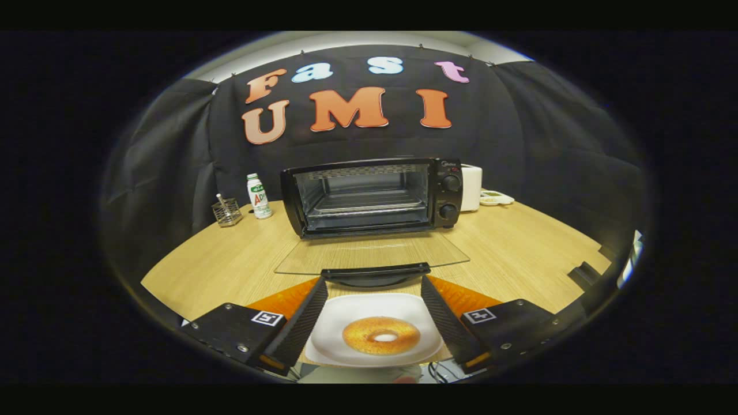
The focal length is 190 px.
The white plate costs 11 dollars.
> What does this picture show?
A fisheye view of a gripper holding a white plate with a round golden item on it, in front of an open black appliance on a wooden table, with colourful letters on a dark curtain behind.
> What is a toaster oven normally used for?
It is normally used for toasting, baking or reheating food.
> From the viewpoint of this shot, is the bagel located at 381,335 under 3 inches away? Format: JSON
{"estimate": false}
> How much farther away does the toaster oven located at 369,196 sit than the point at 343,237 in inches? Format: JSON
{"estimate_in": 3.7}
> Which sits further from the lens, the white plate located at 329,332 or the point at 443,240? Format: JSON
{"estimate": "point at 443,240"}
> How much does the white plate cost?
The white plate costs 11 dollars.
